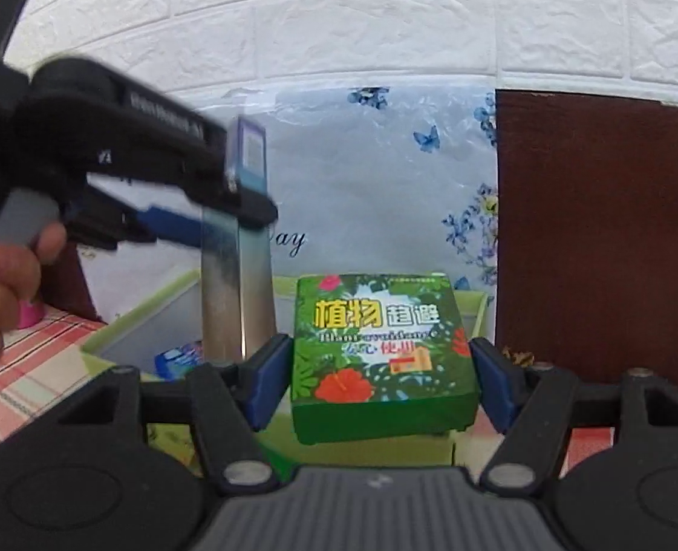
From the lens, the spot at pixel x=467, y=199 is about 0.31 m away.
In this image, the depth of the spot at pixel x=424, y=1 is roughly 0.29 m.
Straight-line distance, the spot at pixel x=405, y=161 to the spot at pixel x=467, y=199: 0.05 m.
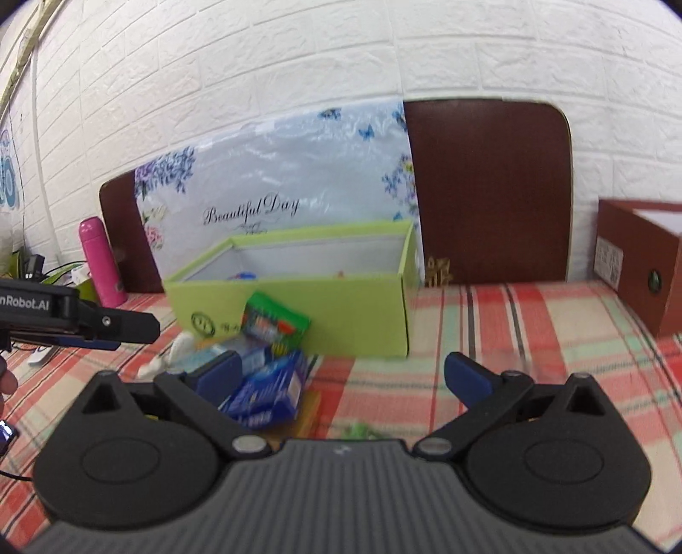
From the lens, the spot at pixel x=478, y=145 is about 0.33 m away.
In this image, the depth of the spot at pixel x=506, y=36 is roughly 0.27 m.
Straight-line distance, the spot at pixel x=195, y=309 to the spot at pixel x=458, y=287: 0.33 m.
